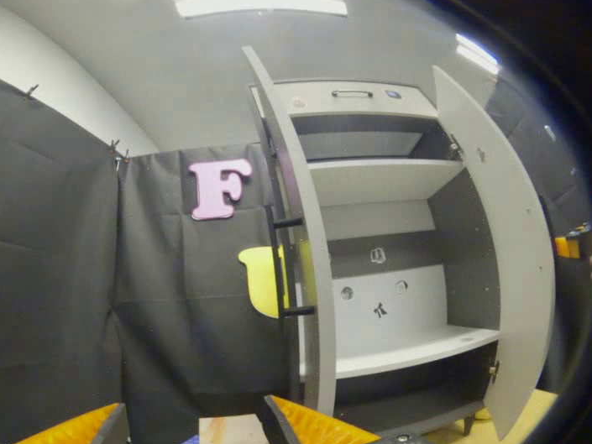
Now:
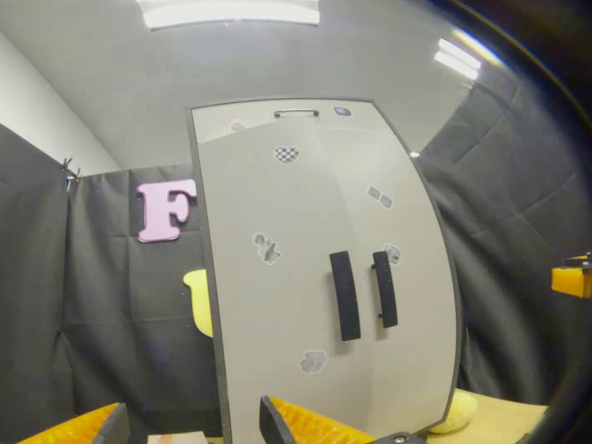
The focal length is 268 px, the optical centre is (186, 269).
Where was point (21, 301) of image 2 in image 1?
[72, 278]
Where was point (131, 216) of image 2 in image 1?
[183, 195]
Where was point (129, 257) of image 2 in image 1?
[183, 234]
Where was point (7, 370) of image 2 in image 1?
[54, 348]
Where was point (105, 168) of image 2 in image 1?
[152, 149]
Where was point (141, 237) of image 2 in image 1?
[194, 214]
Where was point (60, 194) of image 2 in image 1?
[110, 173]
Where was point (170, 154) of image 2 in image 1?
[217, 135]
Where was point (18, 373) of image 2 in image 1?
[65, 351]
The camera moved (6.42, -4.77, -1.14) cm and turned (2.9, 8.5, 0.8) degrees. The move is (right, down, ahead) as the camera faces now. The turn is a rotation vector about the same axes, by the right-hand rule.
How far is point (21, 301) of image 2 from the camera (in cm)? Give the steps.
Match in image 1: (72, 278)
Lens distortion: too large to triangulate
Estimated depth ~ 83.7 cm
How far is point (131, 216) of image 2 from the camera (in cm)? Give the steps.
Match in image 1: (183, 195)
Lens distortion: too large to triangulate
Estimated depth ~ 121.2 cm
